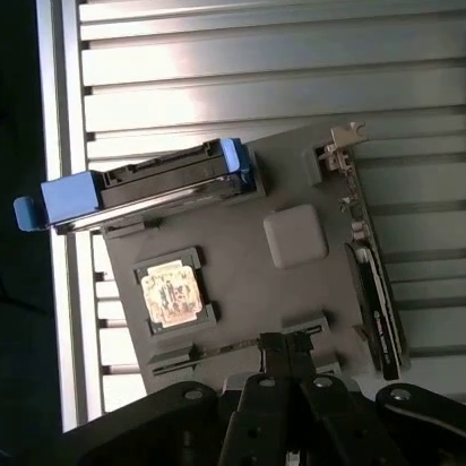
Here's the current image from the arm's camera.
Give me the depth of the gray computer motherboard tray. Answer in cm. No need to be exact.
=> 36
